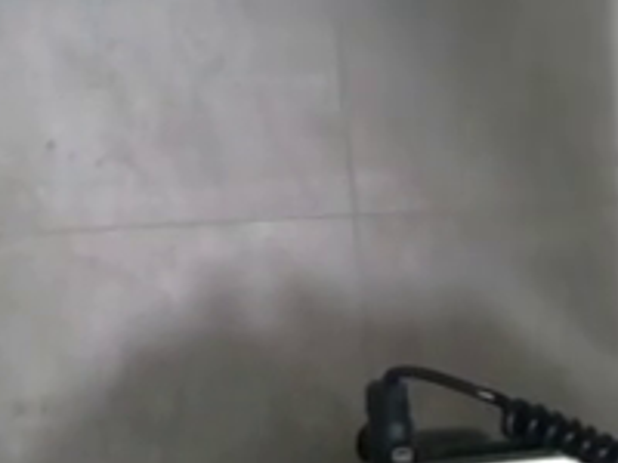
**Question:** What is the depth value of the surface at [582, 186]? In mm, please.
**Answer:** 840 mm.

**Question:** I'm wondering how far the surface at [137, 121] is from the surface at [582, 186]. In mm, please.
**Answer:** 364 mm.

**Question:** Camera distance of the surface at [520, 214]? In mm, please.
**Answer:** 827 mm.

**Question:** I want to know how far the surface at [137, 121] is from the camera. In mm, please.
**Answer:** 793 mm.

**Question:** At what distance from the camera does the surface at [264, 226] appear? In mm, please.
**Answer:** 793 mm.

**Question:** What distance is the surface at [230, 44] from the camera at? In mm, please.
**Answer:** 816 mm.

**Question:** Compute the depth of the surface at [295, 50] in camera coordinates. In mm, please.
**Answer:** 824 mm.

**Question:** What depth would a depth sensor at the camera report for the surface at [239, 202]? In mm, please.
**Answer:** 793 mm.

